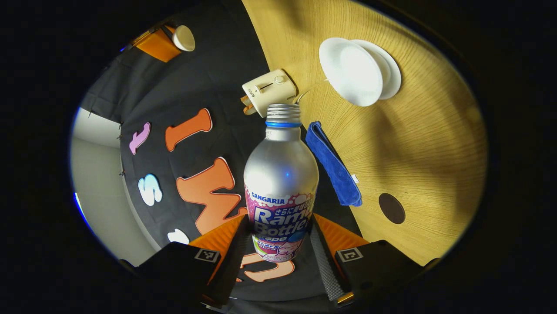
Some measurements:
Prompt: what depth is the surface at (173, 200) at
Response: approx. 55.8 centimetres

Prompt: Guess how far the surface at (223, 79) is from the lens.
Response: approx. 47.8 centimetres

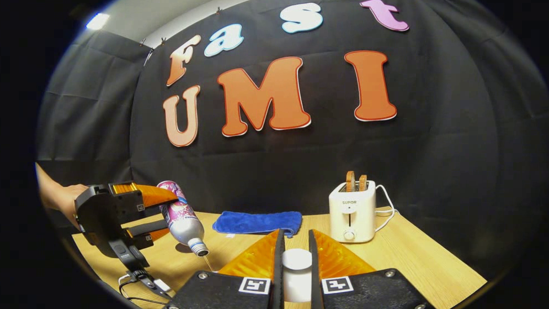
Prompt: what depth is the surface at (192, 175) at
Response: approx. 78.7 centimetres

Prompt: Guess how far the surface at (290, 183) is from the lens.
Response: approx. 65.7 centimetres

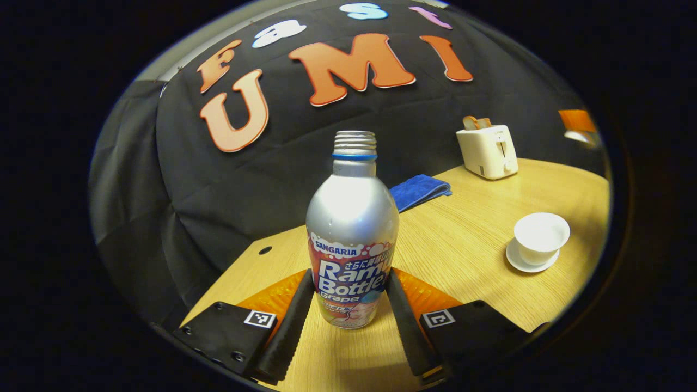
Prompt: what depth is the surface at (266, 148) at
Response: approx. 50.0 centimetres

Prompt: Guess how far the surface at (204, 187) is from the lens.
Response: approx. 51.0 centimetres

